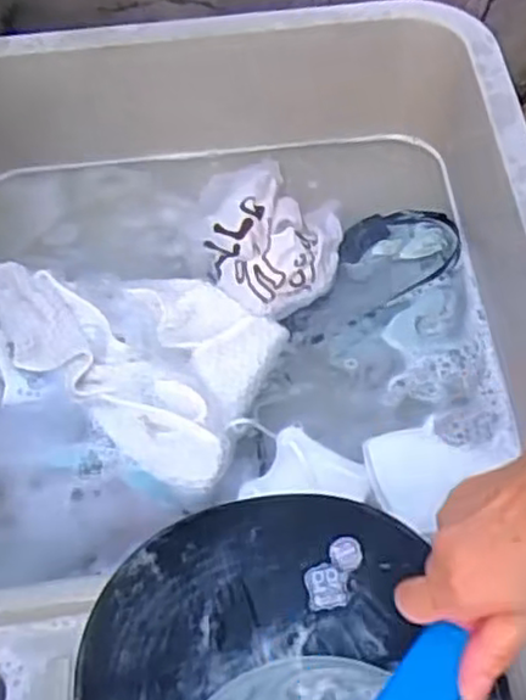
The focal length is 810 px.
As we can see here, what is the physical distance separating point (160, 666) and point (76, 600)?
8.7cm

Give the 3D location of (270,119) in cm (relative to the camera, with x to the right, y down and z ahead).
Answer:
(0.9, -24.5, 85.3)

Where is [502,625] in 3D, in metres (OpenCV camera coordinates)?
(0.113, 0.129, 0.383)

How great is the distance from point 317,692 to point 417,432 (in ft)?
0.840

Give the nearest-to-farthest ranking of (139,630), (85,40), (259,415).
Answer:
1. (139,630)
2. (259,415)
3. (85,40)

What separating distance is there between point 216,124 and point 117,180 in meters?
0.123

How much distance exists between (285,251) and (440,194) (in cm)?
20.0

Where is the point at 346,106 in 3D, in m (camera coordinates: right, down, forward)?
(0.088, -0.256, 0.838)

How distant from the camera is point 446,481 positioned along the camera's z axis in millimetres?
645

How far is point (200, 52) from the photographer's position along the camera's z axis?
789 millimetres

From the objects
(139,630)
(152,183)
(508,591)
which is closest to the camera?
(508,591)

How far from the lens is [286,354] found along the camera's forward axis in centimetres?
72.6

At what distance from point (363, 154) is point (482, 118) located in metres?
0.132

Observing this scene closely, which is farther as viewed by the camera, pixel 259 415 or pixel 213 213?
pixel 213 213

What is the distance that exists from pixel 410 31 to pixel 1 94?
15.99 inches

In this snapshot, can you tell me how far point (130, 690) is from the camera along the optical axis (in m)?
0.451

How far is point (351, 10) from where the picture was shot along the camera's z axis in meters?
0.767

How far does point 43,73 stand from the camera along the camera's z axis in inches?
31.32

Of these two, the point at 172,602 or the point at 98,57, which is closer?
the point at 172,602

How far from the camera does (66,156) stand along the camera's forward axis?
865 mm

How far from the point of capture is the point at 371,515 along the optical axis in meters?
0.502

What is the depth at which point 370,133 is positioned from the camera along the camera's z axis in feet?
2.847

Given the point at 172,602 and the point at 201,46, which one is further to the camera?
the point at 201,46
